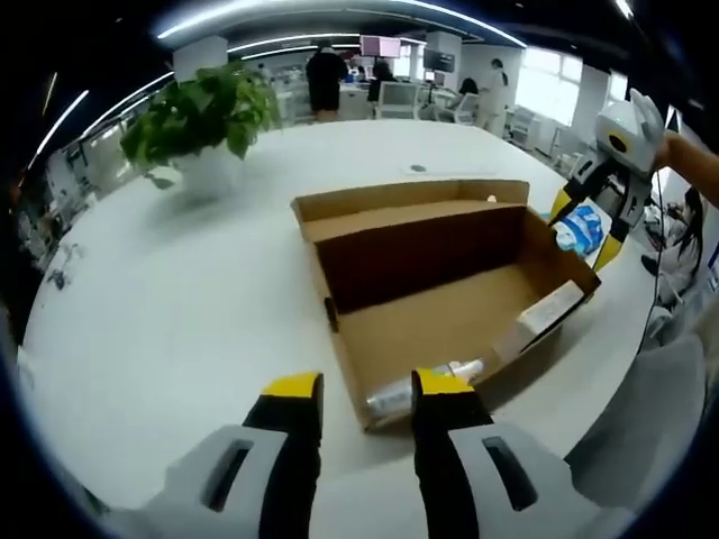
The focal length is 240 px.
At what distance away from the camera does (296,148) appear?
624 mm

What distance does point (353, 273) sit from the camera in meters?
0.238

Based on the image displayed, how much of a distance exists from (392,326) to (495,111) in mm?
3859

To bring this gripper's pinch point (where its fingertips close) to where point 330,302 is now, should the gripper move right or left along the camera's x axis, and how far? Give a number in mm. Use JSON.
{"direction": "left", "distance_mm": 24}

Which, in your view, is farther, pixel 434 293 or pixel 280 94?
pixel 280 94

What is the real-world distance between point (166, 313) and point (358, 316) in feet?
0.870

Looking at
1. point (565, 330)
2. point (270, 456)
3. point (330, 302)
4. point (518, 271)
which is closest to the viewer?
point (270, 456)

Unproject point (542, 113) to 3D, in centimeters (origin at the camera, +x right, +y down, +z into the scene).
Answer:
(353.4, -312.8, 307.6)

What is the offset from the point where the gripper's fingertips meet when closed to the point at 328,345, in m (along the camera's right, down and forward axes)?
(-0.037, 0.027, 0.102)

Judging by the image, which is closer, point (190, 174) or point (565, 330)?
point (565, 330)

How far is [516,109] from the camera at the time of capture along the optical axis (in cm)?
311.2

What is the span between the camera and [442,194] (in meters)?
0.396

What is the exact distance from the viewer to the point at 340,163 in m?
0.533

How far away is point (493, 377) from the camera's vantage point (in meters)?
0.200

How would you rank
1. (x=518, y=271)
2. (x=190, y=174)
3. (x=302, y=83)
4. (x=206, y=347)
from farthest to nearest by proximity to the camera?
(x=302, y=83), (x=190, y=174), (x=518, y=271), (x=206, y=347)

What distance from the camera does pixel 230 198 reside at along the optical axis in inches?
16.81

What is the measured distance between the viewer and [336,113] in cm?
234.5

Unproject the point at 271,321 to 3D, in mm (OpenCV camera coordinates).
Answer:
(-107, 59, 241)

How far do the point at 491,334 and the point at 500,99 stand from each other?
3.899m

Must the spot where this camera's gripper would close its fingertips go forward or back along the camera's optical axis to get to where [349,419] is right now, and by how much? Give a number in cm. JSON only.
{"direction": "forward", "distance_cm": 5.2}

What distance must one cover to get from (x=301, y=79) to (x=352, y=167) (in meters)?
2.615

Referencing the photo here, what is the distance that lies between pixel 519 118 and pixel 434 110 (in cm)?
208.1

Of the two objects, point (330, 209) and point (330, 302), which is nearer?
point (330, 302)

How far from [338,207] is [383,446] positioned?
0.312 meters

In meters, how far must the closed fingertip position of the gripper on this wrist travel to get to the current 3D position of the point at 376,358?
0.100

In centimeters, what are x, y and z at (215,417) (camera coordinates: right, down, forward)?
(-14.9, 14.5, 16.0)

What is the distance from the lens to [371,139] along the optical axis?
682 millimetres
